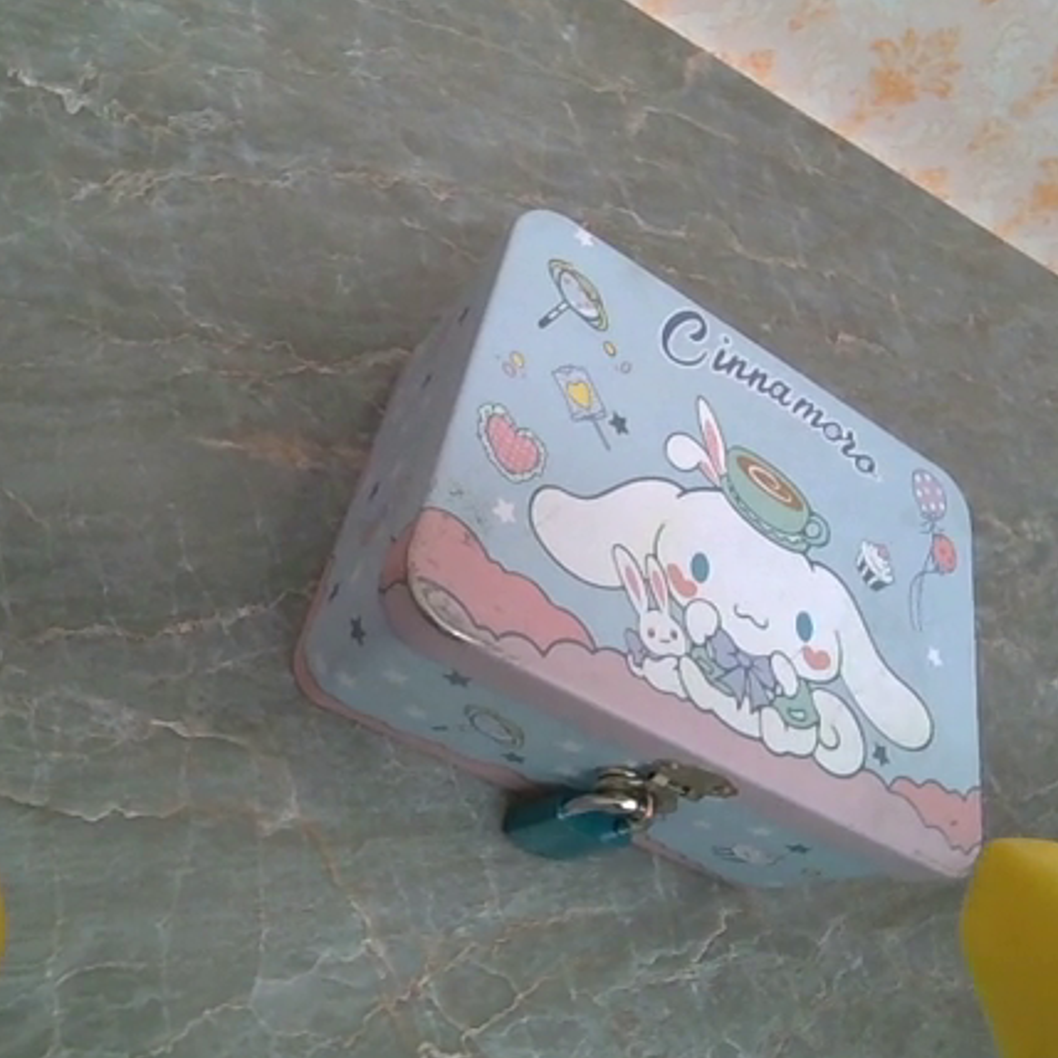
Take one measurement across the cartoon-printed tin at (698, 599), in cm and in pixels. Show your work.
Real size: about 15.7 cm
Opposite edges: (531, 847), (834, 398)
Size in pixels = sqrt((834 - 531)^2 + (847 - 398)^2) = 542 px
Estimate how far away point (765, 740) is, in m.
0.23
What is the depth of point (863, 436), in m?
0.29
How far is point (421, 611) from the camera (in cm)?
19.5
